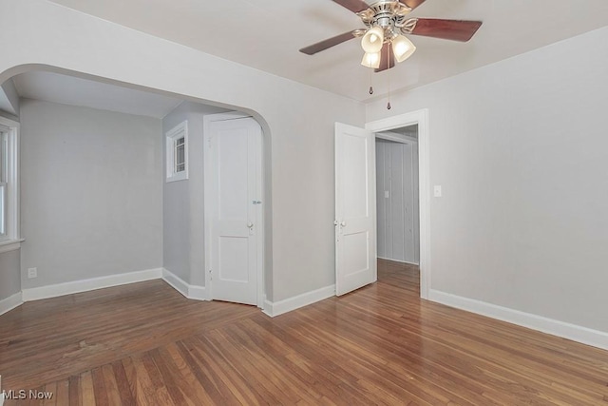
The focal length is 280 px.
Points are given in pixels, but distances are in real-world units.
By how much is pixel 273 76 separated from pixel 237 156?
97cm

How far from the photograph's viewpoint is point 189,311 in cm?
310

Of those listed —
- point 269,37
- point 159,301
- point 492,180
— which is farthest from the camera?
point 159,301

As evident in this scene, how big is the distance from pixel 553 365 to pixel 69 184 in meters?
5.46

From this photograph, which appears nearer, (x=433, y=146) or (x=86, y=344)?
(x=86, y=344)

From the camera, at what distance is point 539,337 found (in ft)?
7.93

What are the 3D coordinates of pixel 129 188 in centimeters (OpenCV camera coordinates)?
(-264, -22, 422)

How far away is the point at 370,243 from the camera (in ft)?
12.7

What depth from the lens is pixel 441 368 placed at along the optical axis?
2.01 metres

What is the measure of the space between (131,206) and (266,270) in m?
2.59

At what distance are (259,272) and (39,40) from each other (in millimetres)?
2593

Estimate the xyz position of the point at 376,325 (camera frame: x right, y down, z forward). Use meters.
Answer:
(0.70, 1.19, 2.69)

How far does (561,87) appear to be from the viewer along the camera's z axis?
240 cm

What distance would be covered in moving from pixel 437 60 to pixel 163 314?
383 centimetres

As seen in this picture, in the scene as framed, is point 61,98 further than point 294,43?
Yes

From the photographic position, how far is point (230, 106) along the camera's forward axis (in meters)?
2.68

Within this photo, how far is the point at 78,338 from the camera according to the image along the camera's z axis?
2486 millimetres

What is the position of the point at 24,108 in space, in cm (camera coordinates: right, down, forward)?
(-348, -117, 346)

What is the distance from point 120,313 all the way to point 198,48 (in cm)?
285

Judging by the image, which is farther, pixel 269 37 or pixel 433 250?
pixel 433 250

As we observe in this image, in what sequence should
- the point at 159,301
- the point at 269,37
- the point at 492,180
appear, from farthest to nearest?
the point at 159,301 → the point at 492,180 → the point at 269,37

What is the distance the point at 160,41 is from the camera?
2223mm

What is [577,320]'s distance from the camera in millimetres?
2342
